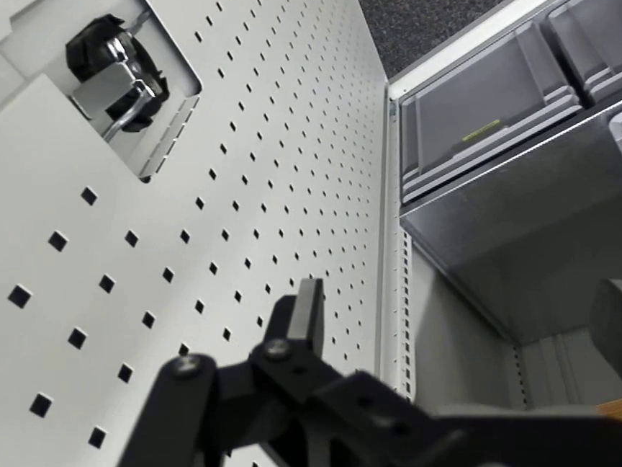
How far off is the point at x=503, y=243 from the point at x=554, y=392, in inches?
16.9 inches
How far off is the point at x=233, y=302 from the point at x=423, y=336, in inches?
25.1 inches
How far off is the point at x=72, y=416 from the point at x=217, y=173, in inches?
9.4 inches
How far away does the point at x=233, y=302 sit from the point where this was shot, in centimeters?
42.7 centimeters
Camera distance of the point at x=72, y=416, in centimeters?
27.2 centimeters
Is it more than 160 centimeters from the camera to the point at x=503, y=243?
no
